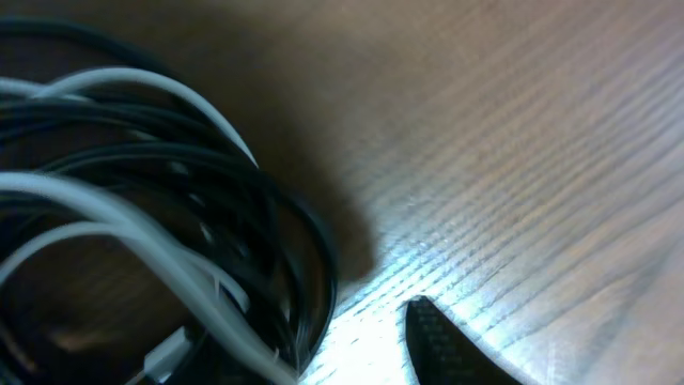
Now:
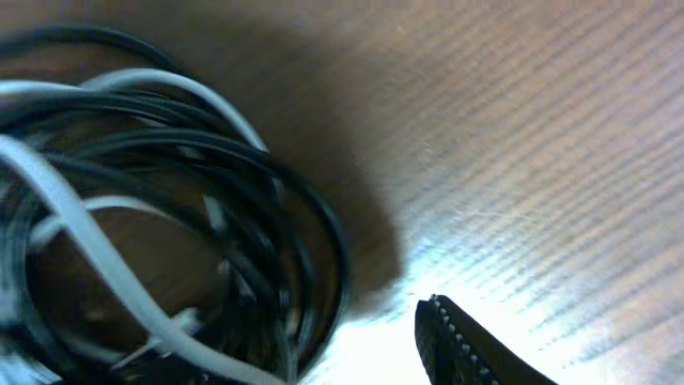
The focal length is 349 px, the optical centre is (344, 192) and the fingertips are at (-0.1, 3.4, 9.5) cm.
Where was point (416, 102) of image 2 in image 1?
[363, 86]
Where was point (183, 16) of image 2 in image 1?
out of view
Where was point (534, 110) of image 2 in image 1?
[481, 96]
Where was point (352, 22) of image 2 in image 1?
[293, 2]
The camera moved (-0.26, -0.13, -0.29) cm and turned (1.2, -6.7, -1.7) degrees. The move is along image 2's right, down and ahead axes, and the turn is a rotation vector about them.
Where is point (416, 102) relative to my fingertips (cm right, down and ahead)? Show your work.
Match in image 1: (363, 86)
Lens distortion: small
Without the rotation = (363, 86) rotated by (-1.2, 6.7, 1.7) degrees = (407, 94)
Parallax in x = 407 - 416 = -9 px, too small to triangulate
Depth by eye ≈ 10.6 cm
Right of the camera = (x - centre x) * depth / focal length = (416 - 344) * 10.6 / 349 = 2.2 cm
Down from the camera = (y - centre y) * depth / focal length = (102 - 192) * 10.6 / 349 = -2.7 cm
From the fingertips = (right, down, depth) - fingertips = (2.2, -2.7, 10.6) - (-0.1, 3.4, 9.5) = (2.3, -6.1, 1.1) cm
Between the fingers? no
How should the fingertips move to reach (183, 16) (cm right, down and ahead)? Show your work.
Match in image 1: out of view, so can't triangulate
Depth by eye ≈ 9.8 cm
Right of the camera = (x - centre x) * depth / focal length = (183 - 344) * 9.8 / 349 = -4.5 cm
Down from the camera = (y - centre y) * depth / focal length = (16 - 192) * 9.8 / 349 = -4.9 cm
From the fingertips = (right, down, depth) - fingertips = (-4.5, -4.9, 9.8) - (-0.1, 3.4, 9.5) = (-4.4, -8.3, 0.3) cm
Between the fingers? no
